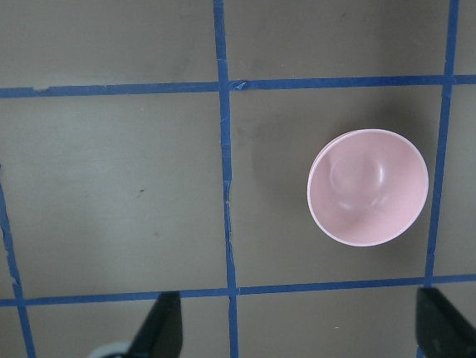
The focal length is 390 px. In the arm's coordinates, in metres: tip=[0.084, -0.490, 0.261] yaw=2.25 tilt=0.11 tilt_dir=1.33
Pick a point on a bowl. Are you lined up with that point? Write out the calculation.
Bowl: at (368, 178)
Spot straight below the gripper: (264, 167)
Error right in the image ≈ 0.113 m
Error up in the image ≈ -0.015 m
Image right, in the arm's axes = (cos(yaw), sin(yaw)) = (cos(2.25), sin(2.25)) = (-0.628, 0.778)
Image up, in the arm's axes = (-sin(yaw), cos(yaw)) = (-0.778, -0.628)
Move = error right × image right + error up × image up = 0.113 × (-0.628, 0.778) + (-0.015) × (-0.778, -0.628) = (-0.059, 0.097) m
New position = tip + move = (0.084, -0.490) + (-0.059, 0.097) = (0.025, -0.393) m
Distance to move = √((-0.059)² + 0.097²) = 0.114 m
Lined up (within 0.02 m)? 0.114 ≥ 0.02, so no
